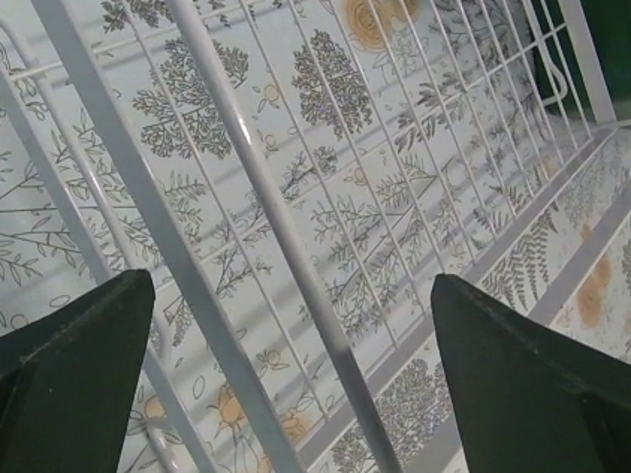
If the rack at pixel (438, 118) were shoved to the right across the picture, would it head toward the middle or the edge? Answer: The edge
Poking the rack at pixel (438, 118) so it moves toward the image's vertical centre line: left or right side? Answer: Right
